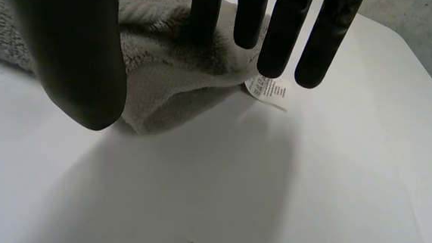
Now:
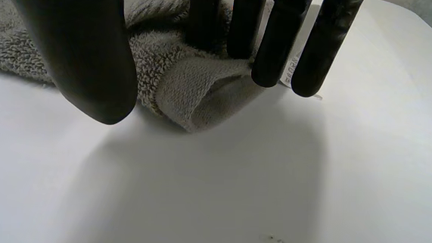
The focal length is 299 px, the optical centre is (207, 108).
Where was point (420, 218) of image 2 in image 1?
[343, 239]
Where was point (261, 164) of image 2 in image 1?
[200, 173]
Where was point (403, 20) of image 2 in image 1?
[386, 43]
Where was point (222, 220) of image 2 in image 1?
[148, 223]
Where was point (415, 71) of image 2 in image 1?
[383, 95]
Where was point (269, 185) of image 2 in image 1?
[203, 194]
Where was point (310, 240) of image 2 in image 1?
out of view
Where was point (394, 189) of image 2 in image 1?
[326, 209]
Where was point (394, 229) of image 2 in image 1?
out of view
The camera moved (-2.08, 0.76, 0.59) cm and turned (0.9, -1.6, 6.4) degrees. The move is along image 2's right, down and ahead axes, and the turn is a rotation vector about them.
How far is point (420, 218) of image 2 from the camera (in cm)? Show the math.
In image 1: (343, 239)
Lens distortion: small
With the camera's turn undone = (343, 239) rotated by (-0.9, 1.6, -6.4) degrees = (369, 230)
Parallax in x = 369 - 420 = -51 px
Pixels from centre = 369 - 207 = 162 px
Depth = (focal length * move right - pixels from centre * move ahead) / parallax = (299 * (-2.08) - 162 * 0.59) / (-51) = (-621.92 - 95.58) / (-51) = -717.5 / (-51) = 14.1 cm
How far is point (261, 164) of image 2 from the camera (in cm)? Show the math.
In image 1: (200, 173)
Lens distortion: small
With the camera's turn undone = (200, 173) rotated by (-0.9, 1.6, -6.4) degrees = (216, 178)
Parallax in x = 216 - 261 = -45 px
Pixels from centre = 216 - 207 = 9 px
Depth = (focal length * move right - pixels from centre * move ahead) / parallax = (299 * (-2.08) - 9 * 0.59) / (-45) = (-621.92 - 5.31) / (-45) = -627.23 / (-45) = 13.9 cm
